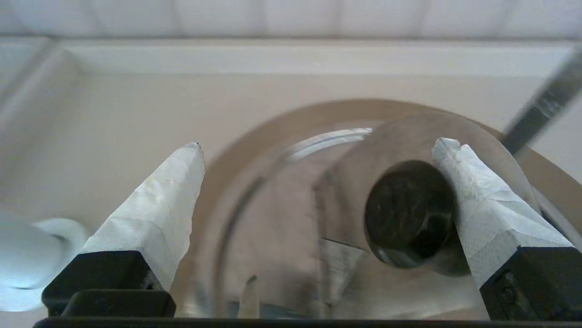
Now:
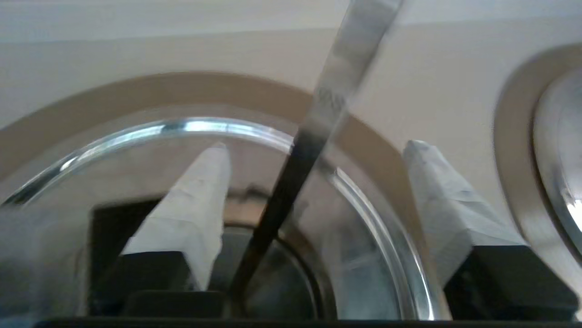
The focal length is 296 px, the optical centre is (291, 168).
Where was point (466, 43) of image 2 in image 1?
out of view
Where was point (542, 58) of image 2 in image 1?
out of view
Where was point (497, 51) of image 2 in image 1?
out of view
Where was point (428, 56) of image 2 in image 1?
out of view
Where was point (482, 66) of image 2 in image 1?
out of view
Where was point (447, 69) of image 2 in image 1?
out of view
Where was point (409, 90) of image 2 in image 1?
out of view
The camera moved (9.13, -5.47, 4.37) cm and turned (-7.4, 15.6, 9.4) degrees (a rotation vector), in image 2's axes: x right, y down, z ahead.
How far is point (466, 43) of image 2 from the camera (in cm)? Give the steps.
Match in image 1: out of view, so can't triangulate
Depth ≈ 24.6 cm
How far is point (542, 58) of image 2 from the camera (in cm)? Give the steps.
Match in image 1: out of view, so can't triangulate
Depth ≈ 24.7 cm
